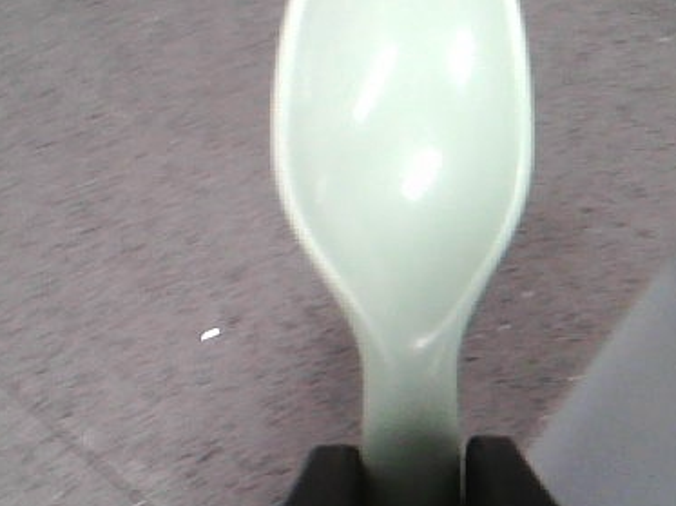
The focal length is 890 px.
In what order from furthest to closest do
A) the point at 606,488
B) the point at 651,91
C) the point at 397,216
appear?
the point at 606,488, the point at 651,91, the point at 397,216

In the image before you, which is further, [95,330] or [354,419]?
[95,330]

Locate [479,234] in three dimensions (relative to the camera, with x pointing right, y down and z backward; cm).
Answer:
(1.7, -0.2, -10.8)

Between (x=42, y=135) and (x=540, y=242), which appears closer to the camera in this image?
(x=540, y=242)

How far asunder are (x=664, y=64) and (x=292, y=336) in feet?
0.784

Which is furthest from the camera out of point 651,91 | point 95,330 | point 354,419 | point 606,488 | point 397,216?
point 606,488

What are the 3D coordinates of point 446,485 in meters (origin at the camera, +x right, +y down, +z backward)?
(0.014, 0.029, -0.112)

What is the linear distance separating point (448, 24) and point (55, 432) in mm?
346

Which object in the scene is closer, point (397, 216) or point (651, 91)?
point (397, 216)

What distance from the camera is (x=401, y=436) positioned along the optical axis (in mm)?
111

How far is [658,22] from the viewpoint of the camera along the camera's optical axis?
0.471m

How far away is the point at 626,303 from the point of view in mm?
409

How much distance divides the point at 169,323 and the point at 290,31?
32.4cm

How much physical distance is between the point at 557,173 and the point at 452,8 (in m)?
0.347

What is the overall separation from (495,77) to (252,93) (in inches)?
14.71

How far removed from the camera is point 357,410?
398 mm

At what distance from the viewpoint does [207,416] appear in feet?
1.324

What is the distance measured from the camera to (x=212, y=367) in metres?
0.412

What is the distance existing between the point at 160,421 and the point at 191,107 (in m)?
0.162

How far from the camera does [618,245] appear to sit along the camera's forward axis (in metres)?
0.422

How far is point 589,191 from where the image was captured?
434mm

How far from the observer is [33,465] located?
401 mm

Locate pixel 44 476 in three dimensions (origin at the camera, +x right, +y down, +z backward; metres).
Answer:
(-0.126, 0.097, -0.399)
